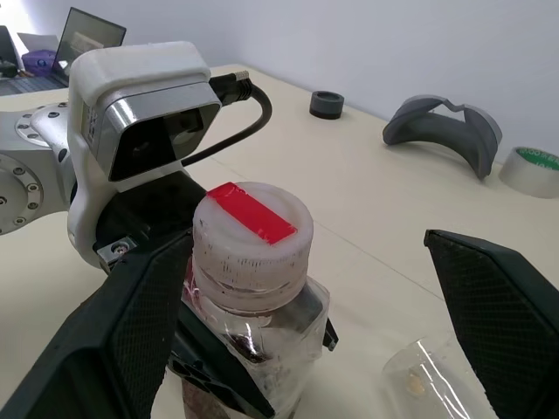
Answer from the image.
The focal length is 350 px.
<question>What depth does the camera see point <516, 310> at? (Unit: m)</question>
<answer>0.065 metres</answer>
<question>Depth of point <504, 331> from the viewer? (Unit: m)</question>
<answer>0.069 metres</answer>
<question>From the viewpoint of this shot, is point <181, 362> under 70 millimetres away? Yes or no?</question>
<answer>no</answer>
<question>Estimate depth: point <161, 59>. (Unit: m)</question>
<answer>0.119 metres</answer>
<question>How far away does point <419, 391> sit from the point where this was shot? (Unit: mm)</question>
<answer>236 millimetres</answer>
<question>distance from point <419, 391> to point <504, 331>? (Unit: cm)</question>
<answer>20.2 centimetres</answer>
